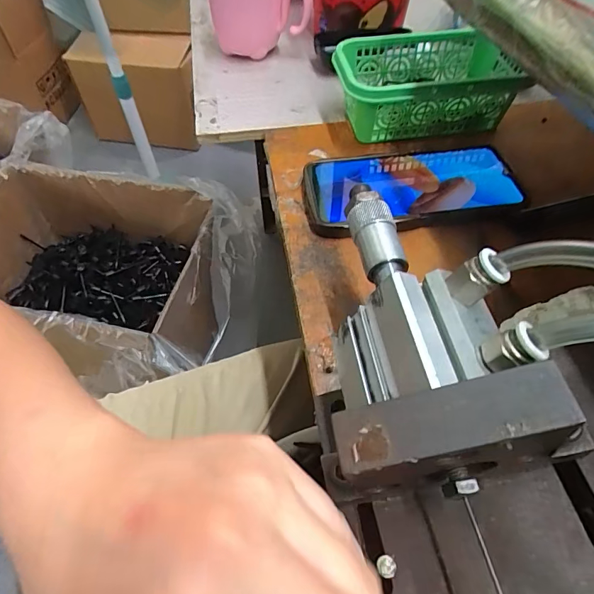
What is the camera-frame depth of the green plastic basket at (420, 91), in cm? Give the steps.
Opposite edges: (343, 100), (533, 80)
Actual size across the line of sight ≈ 17.4 cm
Apparent size = √((533 - 343)² + (100 - 80)²) = 191 px
Focal length ≈ 410 px
Depth = focal length · actual size / apparent size = 410 · 17.4 / 191 = 37.4 cm
